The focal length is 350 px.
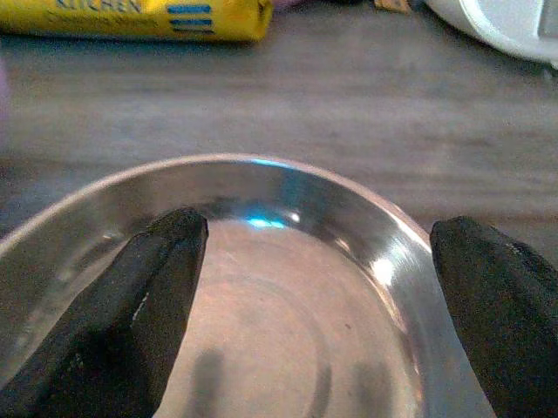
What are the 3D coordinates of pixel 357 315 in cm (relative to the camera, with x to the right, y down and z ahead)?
(3.0, 4.3, 13.4)

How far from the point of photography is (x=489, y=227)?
8.6 cm

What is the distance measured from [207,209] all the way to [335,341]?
0.075 m

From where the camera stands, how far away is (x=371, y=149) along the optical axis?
8.02 inches

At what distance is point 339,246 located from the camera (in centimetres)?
15.1

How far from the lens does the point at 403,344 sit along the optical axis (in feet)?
0.417

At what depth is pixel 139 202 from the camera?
0.467 ft

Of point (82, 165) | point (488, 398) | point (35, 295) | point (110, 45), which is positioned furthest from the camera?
point (110, 45)

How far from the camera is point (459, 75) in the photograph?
28.2cm

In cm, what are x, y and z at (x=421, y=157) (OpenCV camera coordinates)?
(8.3, -2.7, 20.2)

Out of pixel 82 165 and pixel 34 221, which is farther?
pixel 82 165

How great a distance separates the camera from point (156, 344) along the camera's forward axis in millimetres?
67

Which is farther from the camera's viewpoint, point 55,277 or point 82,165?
point 82,165

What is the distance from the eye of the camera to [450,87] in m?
0.265

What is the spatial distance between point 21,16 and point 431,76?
32.0 centimetres

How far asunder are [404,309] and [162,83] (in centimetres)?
20.7

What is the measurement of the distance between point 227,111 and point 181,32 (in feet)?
0.355

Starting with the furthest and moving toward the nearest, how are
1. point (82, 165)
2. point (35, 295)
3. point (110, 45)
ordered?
point (110, 45) > point (82, 165) > point (35, 295)

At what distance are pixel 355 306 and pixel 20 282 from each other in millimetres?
120

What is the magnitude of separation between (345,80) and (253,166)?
5.93 inches

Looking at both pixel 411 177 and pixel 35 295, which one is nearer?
pixel 35 295

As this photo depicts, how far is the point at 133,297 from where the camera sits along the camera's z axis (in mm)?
61

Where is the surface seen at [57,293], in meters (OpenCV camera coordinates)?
(-0.078, 0.032, 0.125)
